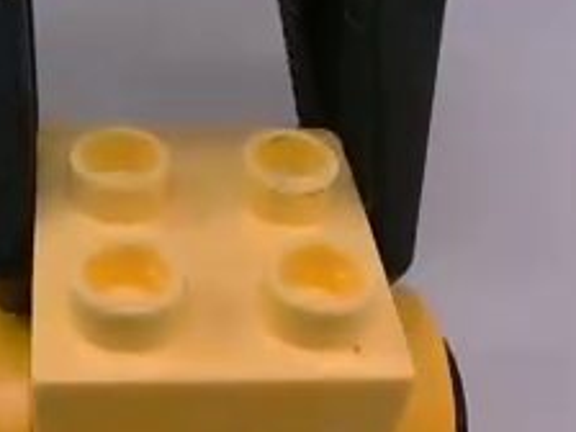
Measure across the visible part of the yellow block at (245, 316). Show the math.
Physical size ≈ 3.2 cm
Edge pixels: (31, 321), (396, 313)
Apparent size = √((396 − 31)² + (321 − 313)²) = 365 px
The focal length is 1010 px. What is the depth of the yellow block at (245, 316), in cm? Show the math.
Distance from the camera = focal length × physical size ÷ apparent size = 1010 × 3.2 ÷ 365 = 8.9 cm
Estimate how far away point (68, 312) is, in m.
0.088
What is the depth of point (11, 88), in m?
0.091
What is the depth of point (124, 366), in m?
0.085
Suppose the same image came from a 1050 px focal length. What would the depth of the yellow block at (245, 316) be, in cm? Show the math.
Distance from the camera = focal length × physical size ÷ apparent size = 1050 × 3.2 ÷ 365 = 9.2 cm
